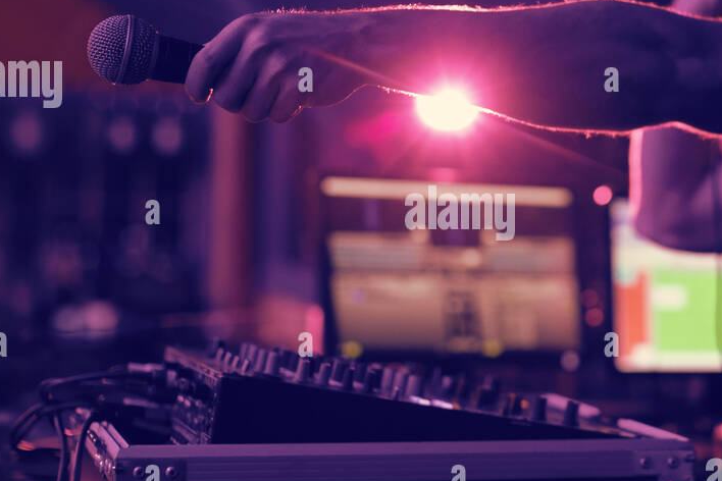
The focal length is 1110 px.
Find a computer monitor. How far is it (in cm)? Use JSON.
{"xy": [450, 273], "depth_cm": 202.4}
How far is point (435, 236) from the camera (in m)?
2.04
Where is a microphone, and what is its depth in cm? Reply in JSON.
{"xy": [137, 52], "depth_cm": 83.5}
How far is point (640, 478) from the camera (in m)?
0.95
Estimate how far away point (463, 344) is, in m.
2.00
